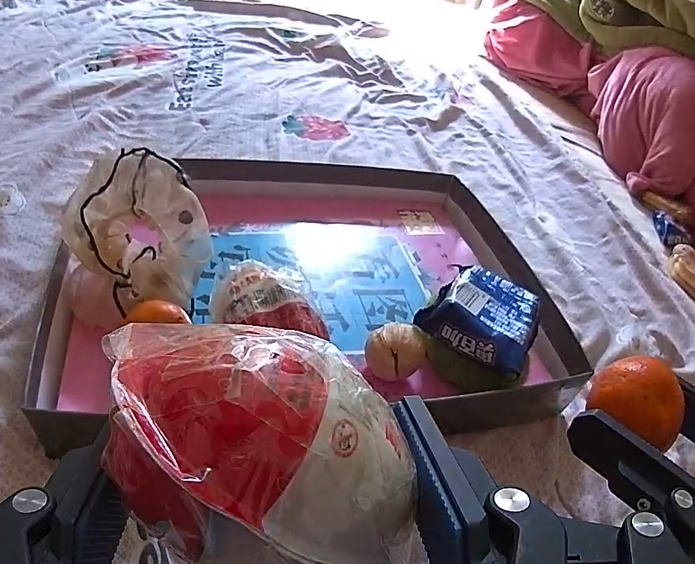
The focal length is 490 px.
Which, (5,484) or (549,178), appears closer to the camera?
(5,484)

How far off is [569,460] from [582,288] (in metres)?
0.173

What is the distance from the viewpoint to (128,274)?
0.249m

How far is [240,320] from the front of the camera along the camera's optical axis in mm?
216

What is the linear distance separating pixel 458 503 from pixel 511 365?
17.1cm

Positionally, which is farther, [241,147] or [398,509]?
[241,147]

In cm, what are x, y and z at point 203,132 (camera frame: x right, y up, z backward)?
(-13.6, 14.5, -43.8)

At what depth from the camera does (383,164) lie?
1.558ft

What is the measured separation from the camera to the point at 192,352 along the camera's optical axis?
0.270ft

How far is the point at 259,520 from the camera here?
0.224 feet

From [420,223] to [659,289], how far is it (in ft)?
0.850

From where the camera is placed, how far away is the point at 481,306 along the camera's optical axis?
261 mm

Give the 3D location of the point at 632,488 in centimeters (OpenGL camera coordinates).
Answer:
(9.3, -6.4, -12.5)

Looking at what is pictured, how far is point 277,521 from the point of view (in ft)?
0.229

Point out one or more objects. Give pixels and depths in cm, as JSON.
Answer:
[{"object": "box tray", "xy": [323, 205], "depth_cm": 38.9}]

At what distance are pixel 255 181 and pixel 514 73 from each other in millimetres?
767

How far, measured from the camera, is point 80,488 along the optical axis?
73mm

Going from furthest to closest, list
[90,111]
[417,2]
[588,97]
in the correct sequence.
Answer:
[417,2]
[588,97]
[90,111]
